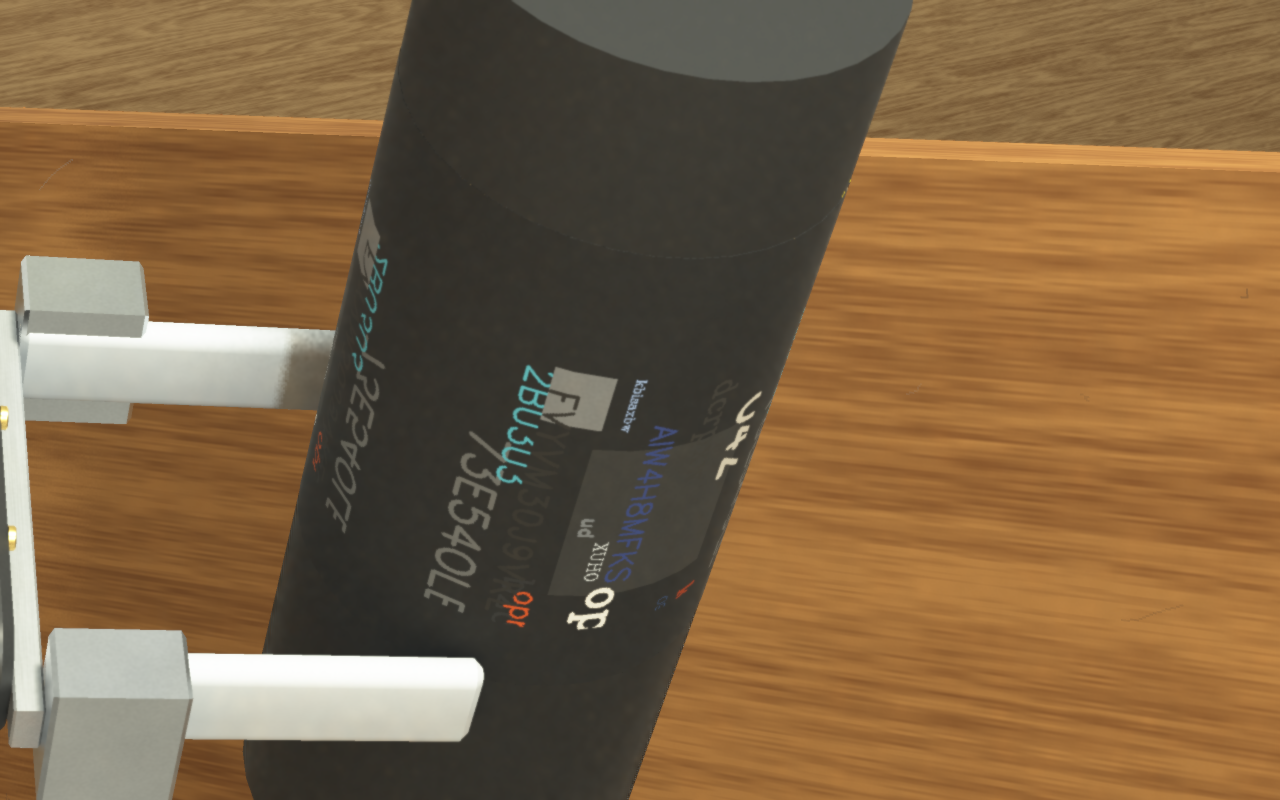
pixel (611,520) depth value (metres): 0.610
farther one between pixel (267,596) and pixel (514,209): pixel (267,596)
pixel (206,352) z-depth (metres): 0.679
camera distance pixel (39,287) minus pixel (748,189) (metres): 0.110
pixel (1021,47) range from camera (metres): 3.068
